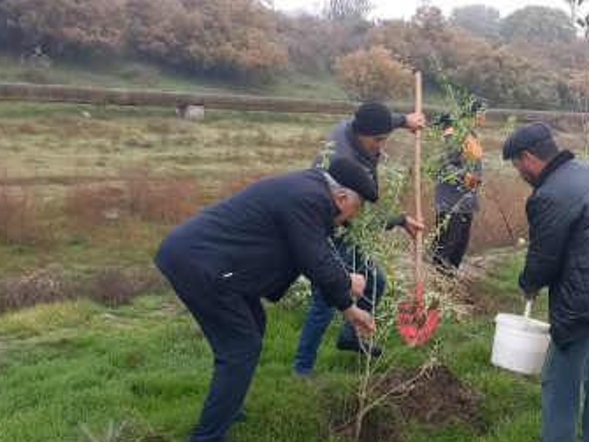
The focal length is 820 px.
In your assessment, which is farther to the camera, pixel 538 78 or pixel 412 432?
pixel 538 78

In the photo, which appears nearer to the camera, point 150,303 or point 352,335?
point 352,335

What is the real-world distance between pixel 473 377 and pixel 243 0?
26753mm

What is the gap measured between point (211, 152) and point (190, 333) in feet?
37.2

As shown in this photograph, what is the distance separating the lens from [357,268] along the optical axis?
16.5 ft

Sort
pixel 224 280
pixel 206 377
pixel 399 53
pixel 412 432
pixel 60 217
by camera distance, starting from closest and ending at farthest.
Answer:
1. pixel 224 280
2. pixel 412 432
3. pixel 206 377
4. pixel 60 217
5. pixel 399 53

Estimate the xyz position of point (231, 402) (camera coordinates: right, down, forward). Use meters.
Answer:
(-0.31, 0.92, 4.22)

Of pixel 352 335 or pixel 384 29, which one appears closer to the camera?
pixel 352 335

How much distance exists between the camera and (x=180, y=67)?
90.3ft

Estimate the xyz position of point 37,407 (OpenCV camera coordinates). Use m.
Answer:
(-1.64, 1.20, 5.51)

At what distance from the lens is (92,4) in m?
26.2

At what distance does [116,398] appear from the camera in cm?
546

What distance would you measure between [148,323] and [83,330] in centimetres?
57

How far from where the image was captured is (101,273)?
33.5 ft

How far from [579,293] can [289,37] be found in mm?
31337

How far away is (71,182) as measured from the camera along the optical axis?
47.8 ft

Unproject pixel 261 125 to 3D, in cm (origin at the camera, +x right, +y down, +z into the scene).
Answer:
(-86, -251, 2189)

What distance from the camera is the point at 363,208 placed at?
14.7 ft

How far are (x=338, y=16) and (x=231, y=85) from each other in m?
19.7

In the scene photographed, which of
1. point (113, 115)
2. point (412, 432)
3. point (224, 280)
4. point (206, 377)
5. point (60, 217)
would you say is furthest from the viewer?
point (113, 115)

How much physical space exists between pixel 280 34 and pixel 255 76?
607 centimetres

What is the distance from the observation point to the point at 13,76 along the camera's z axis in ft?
75.6

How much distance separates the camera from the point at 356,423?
5.00 metres
